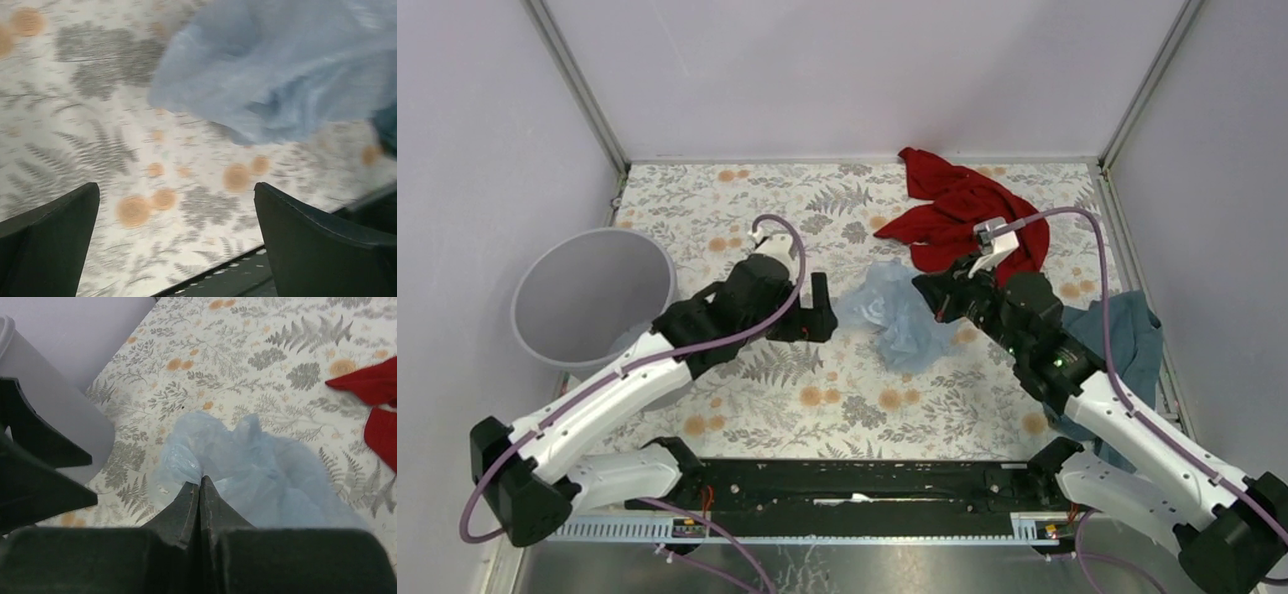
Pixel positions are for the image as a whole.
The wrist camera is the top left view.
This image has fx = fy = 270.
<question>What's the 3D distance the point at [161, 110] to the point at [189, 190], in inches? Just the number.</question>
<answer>4.3</answer>
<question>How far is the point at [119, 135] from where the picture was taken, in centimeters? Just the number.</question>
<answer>31.0</answer>
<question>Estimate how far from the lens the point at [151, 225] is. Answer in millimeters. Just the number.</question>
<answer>329</answer>
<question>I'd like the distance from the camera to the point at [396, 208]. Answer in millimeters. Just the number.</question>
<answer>454</answer>
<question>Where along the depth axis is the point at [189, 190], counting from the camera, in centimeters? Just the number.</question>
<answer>34.7</answer>
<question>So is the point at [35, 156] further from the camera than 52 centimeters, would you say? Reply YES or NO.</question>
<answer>NO</answer>
